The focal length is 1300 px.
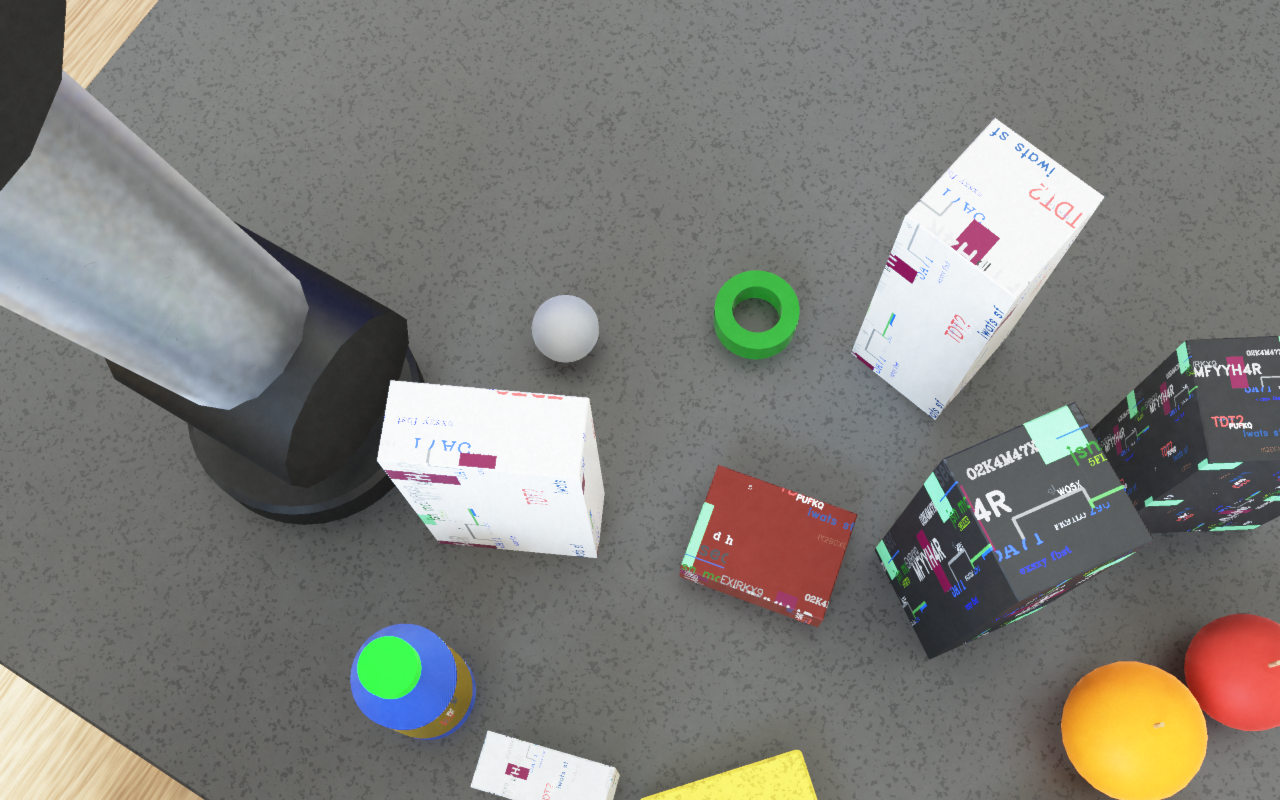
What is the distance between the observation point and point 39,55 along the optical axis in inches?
14.53

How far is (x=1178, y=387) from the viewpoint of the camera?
0.67 m

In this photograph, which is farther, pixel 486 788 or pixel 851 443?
pixel 851 443

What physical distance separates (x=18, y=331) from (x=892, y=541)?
0.58 meters

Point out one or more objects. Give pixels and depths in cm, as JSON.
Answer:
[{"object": "box", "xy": [768, 546], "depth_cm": 77.0}]

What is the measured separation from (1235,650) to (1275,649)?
0.02 m

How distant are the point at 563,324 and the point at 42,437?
13.50 inches

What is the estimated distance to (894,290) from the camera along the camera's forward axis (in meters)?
0.72

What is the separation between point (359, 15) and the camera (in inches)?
36.44

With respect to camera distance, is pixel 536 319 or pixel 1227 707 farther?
pixel 536 319

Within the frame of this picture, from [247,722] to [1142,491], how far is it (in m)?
0.54

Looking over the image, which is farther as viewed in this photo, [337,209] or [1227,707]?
[337,209]

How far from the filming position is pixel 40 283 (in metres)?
0.47

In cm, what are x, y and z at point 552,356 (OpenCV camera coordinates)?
(-5.5, -2.7, 81.5)

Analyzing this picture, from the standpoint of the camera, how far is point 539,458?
62.3 cm

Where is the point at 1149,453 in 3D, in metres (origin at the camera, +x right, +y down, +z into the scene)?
(0.282, 0.030, 0.717)

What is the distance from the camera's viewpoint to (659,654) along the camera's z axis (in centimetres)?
77.9

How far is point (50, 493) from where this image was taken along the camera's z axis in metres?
0.82
